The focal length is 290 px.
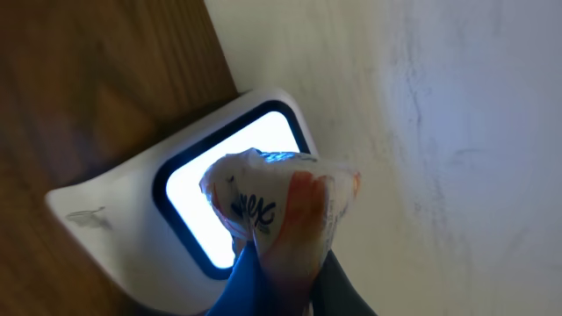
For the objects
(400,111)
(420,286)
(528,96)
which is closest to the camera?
(528,96)

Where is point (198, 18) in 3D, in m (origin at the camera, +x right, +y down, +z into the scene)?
(-0.063, -0.109, 0.224)

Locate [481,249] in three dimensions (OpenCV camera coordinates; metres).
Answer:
(0.143, 0.065, 0.198)

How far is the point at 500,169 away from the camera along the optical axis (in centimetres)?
16.9

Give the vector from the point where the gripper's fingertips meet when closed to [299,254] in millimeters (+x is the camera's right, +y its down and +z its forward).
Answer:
(5, -11, -24)

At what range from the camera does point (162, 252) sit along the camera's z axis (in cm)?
13.4

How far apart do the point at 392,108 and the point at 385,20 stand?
54 mm

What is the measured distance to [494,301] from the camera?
0.690ft

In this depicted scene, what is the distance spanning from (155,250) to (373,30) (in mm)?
173

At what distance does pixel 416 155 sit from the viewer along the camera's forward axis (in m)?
0.194

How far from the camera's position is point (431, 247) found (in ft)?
0.722

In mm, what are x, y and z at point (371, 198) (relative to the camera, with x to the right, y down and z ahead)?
(75, 34, 232)

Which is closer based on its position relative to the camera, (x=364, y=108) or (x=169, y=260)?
(x=169, y=260)

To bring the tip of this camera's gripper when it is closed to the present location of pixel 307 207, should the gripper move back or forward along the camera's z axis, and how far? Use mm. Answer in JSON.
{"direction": "back", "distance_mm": 24}

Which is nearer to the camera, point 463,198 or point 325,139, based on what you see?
point 463,198

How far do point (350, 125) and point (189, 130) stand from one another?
0.125 meters

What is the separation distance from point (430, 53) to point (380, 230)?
0.473 ft

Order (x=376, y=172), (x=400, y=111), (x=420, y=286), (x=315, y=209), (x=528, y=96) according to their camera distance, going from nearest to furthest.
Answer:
(x=315, y=209), (x=528, y=96), (x=400, y=111), (x=376, y=172), (x=420, y=286)

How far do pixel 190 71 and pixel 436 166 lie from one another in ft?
0.618

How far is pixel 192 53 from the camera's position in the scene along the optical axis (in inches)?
8.59

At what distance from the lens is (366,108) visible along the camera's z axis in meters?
0.199

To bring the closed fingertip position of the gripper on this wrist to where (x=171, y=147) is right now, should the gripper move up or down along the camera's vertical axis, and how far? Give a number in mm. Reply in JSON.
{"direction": "up", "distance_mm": 39}

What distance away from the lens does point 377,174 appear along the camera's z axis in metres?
0.218

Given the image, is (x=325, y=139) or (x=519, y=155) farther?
(x=325, y=139)

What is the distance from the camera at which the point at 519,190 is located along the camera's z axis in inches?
6.64

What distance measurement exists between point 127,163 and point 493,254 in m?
0.235

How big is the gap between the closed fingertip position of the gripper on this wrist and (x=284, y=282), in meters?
0.029
